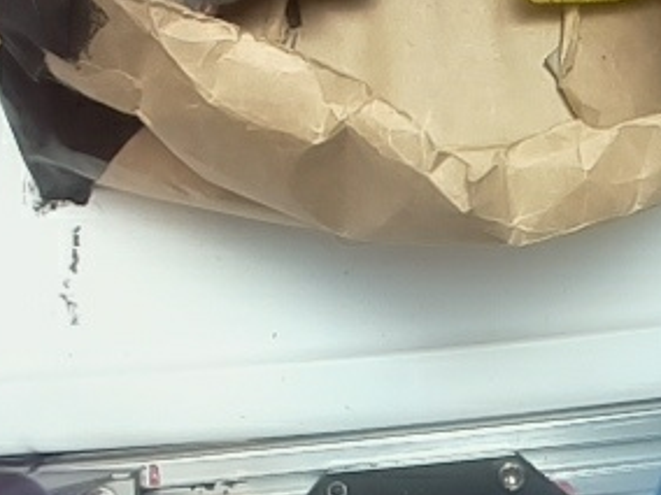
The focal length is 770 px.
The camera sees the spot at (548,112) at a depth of 28.7 cm.
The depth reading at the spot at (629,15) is 28.2 cm.
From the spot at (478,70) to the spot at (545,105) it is 2.9 cm.
